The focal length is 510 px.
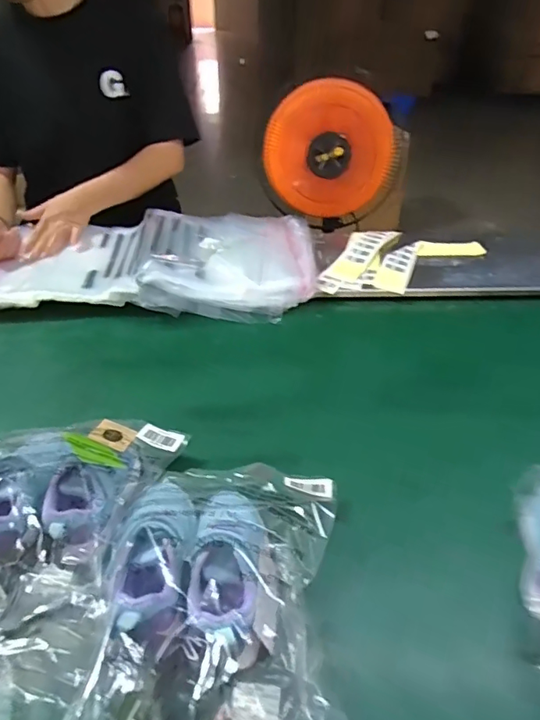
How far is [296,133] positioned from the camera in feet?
3.552

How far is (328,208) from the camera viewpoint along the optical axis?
115.9 cm

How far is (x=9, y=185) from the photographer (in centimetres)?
109.2

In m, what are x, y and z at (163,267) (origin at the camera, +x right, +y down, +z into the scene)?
(-0.182, -0.158, 0.877)

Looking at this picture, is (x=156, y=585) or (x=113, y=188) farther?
(x=113, y=188)

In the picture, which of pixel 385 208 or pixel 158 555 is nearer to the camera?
pixel 158 555

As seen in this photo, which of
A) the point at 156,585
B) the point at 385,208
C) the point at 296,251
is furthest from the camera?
the point at 385,208

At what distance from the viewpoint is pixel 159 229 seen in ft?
3.192

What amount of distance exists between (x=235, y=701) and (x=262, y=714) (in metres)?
0.023

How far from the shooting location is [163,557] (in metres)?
0.444

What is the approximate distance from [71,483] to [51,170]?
938 millimetres

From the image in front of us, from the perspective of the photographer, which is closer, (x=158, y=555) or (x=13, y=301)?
(x=158, y=555)

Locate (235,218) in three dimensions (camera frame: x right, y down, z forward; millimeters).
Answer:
(-75, -306, 1109)

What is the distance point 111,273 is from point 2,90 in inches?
19.00

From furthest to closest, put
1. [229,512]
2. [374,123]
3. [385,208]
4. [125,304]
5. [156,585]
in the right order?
1. [385,208]
2. [374,123]
3. [125,304]
4. [229,512]
5. [156,585]

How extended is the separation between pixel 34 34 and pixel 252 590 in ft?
3.626

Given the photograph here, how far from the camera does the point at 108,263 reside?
3.096ft

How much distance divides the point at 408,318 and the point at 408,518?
0.415 meters

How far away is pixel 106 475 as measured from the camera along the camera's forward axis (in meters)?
0.507

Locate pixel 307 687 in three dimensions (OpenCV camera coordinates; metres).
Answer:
(0.029, 0.253, 0.397)

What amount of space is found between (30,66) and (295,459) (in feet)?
3.186

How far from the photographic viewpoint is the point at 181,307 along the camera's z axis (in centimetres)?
83.8

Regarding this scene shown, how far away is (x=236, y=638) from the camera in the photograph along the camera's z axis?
394 millimetres
